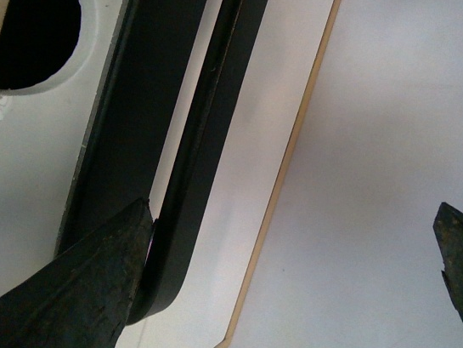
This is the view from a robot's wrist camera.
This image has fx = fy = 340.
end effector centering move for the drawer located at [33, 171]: left by 6.6 cm, up by 2.2 cm
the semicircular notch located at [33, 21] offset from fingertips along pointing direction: 0.8 cm
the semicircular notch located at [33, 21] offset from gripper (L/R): left by 6.3 cm
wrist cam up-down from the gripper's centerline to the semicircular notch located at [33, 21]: up by 5.6 cm
